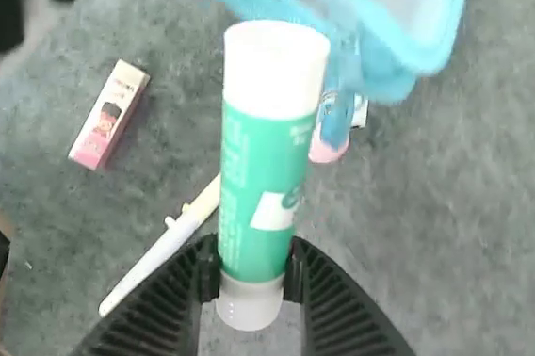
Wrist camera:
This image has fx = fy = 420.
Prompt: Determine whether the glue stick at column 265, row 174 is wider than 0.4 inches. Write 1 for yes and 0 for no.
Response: 1

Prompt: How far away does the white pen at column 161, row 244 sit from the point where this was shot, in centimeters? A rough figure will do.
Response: About 24 centimeters.

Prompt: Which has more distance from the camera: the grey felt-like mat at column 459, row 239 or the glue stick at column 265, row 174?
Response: The grey felt-like mat.

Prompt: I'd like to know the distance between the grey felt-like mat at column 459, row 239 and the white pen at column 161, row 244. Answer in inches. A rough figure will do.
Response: About 7 inches.

